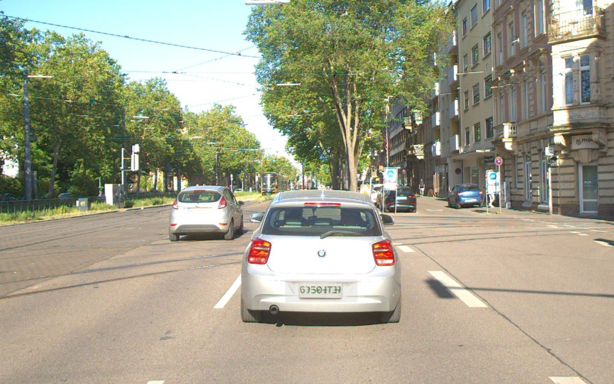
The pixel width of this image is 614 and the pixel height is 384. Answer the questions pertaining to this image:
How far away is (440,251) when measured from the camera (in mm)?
14650

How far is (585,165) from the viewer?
31.3 m

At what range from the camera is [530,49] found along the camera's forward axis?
118 ft

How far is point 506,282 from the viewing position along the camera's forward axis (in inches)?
411

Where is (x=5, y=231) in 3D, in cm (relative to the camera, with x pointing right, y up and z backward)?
(-1093, -137, -2557)

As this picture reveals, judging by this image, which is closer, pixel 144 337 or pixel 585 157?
pixel 144 337

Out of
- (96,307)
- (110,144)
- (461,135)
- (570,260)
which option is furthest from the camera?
(110,144)

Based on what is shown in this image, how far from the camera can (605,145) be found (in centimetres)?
3014

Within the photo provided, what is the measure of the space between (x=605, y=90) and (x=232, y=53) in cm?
1856

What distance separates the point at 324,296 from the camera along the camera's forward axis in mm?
6587

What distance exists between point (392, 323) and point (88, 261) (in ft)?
28.0

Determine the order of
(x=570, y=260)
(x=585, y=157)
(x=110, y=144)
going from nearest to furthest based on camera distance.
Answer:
(x=570, y=260), (x=585, y=157), (x=110, y=144)

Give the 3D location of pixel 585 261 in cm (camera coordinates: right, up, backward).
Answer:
(553, -132, -1332)

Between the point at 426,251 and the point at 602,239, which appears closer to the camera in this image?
the point at 426,251

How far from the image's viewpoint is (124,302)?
29.2ft

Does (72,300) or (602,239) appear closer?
(72,300)

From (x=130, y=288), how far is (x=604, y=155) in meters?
26.1

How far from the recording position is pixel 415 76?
51148 mm

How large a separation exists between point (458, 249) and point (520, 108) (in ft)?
85.9

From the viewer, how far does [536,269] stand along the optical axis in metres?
12.1

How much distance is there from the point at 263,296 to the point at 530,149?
33.1m

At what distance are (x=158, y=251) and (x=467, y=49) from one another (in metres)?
42.4

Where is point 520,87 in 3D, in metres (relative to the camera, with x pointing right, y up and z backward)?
(12.31, 5.77, -38.75)
